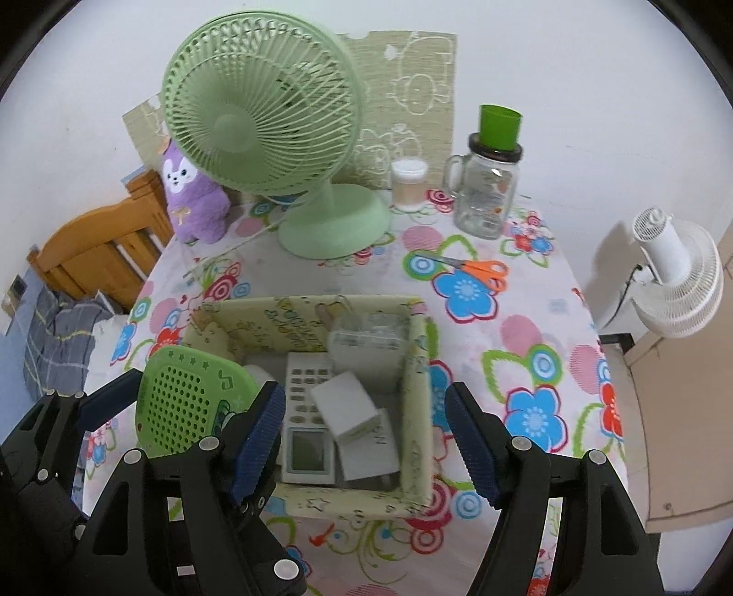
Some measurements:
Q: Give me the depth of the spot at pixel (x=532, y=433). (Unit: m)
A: Approximately 0.224 m.
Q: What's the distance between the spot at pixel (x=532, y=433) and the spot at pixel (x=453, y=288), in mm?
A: About 192 mm, straight-line.
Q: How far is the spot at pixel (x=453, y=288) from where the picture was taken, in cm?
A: Roughly 33.2 cm from the viewpoint.
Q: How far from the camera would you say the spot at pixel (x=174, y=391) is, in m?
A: Depth: 0.122 m.
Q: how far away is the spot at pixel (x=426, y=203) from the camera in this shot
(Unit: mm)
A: Somewhere near 435 mm.
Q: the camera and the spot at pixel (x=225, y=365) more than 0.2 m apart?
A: no
